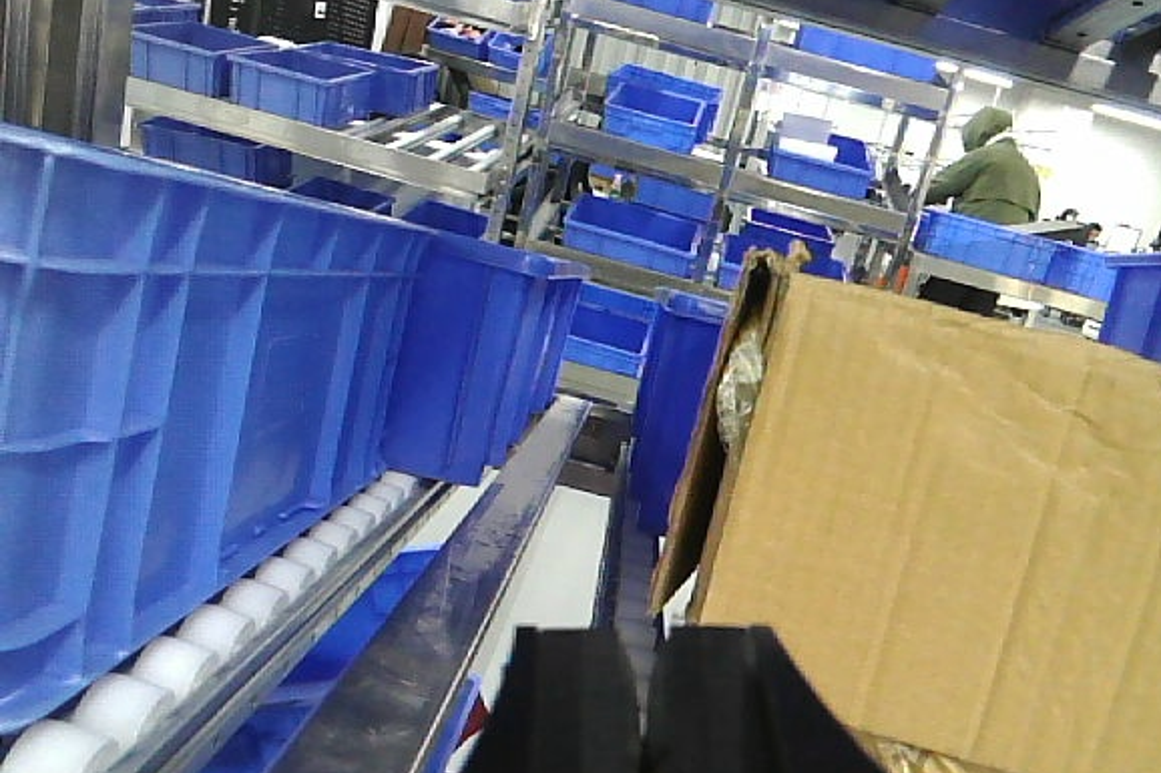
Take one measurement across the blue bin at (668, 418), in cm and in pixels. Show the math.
True span ≈ 16.3 cm
Edge pixels: (646, 531), (693, 296)
Span in pixels = √((693 - 646)² + (531 - 296)²) = 240 px
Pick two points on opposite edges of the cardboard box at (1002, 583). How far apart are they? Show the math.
True span ≈ 15.2 cm
Edge pixels: (958, 757), (1065, 335)
Span in pixels = √((1065 - 958)² + (757 - 335)²) = 435 px
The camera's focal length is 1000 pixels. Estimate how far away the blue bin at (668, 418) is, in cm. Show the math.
Depth = focal length · true span / span in pixels = 1000 · 16.3 / 240 = 67.9 cm
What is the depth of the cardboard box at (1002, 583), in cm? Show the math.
Depth = focal length · true span / span in pixels = 1000 · 15.2 / 435 = 34.9 cm
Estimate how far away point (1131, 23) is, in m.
0.839
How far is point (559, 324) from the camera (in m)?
0.934
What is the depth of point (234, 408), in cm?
37.3
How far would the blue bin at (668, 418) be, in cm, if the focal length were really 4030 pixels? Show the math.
Depth = focal length · true span / span in pixels = 4030 · 16.3 / 240 = 273.7 cm
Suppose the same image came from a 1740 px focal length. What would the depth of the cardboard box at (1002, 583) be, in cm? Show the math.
Depth = focal length · true span / span in pixels = 1740 · 15.2 / 435 = 60.8 cm
